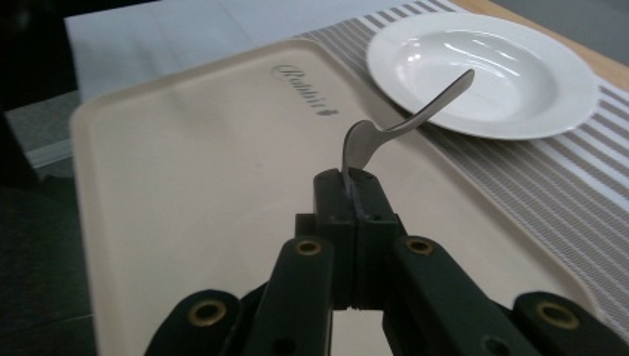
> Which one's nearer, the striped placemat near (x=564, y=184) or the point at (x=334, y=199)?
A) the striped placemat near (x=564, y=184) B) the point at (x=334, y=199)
B) the point at (x=334, y=199)
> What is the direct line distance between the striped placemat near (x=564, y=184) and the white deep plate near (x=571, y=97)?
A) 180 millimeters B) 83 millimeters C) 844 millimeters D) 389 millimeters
B) 83 millimeters
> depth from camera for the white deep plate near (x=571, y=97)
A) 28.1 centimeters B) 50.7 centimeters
A) 28.1 centimeters
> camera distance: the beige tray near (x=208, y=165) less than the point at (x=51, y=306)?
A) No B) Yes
A) No
